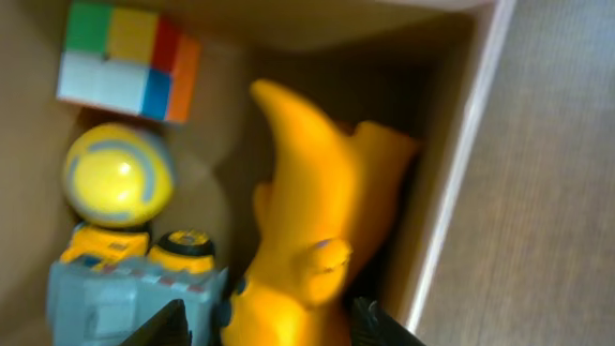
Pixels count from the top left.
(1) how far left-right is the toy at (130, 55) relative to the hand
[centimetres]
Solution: Left 6.9 cm.
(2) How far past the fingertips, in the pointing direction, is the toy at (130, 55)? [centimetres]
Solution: 10.9 cm.
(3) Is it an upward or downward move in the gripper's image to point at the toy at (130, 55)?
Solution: Up.
